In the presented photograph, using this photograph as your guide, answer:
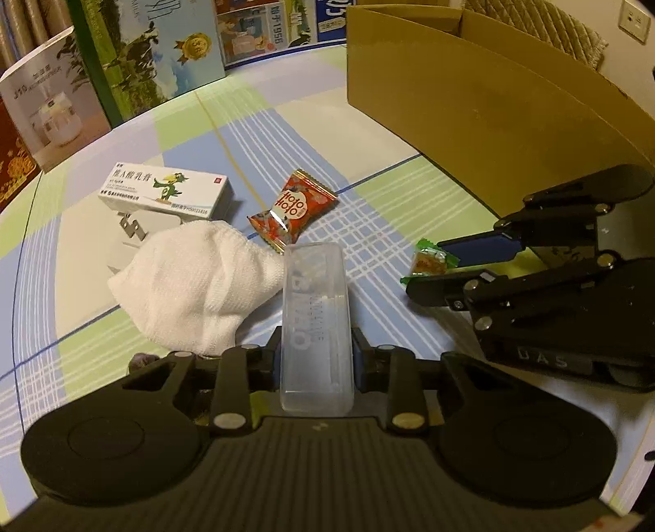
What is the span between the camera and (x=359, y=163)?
273 millimetres

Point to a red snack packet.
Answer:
(293,209)

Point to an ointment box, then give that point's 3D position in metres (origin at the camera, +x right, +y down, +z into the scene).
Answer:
(164, 190), at (-0.121, -0.053, 0.214)

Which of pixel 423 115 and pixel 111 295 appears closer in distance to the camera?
pixel 111 295

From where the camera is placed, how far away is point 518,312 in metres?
0.092

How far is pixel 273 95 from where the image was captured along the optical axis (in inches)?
14.20

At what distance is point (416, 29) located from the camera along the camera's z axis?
18.9 centimetres

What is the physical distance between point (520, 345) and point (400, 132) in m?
0.261

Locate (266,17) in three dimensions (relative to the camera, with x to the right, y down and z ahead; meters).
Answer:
(-0.090, -0.408, 0.391)

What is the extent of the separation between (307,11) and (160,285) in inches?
20.69

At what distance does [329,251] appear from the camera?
156 mm

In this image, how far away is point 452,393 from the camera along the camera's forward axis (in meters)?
0.076

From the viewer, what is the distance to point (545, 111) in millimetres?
139

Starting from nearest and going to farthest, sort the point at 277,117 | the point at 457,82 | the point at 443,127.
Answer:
the point at 457,82, the point at 443,127, the point at 277,117

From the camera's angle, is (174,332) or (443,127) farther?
(443,127)

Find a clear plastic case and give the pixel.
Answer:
(315, 319)

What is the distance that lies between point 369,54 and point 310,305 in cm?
26.3

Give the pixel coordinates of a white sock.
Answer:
[197,282]

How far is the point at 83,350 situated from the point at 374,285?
0.225 meters

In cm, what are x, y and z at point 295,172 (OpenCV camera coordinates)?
(-1.9, -7.1, 24.4)

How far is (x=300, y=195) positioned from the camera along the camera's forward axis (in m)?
0.230
